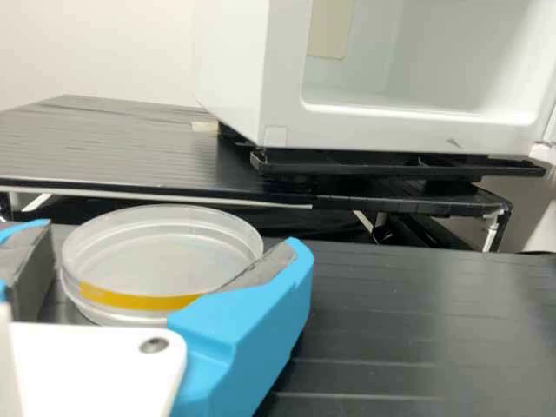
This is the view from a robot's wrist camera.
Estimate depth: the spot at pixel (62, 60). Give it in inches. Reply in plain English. In this image, the depth of the spot at pixel (62, 60) is roughly 33.0 in.
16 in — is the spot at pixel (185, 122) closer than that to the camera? Nope.
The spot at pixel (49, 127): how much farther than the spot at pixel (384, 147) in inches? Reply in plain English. The depth gap between the spot at pixel (384, 147) and the farther spot at pixel (49, 127) is 5.5 in.
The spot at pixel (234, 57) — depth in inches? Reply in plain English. The depth of the spot at pixel (234, 57) is 14.5 in.
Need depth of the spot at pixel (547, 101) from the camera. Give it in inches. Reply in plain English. The spot at pixel (547, 101) sits 14.3 in from the camera.
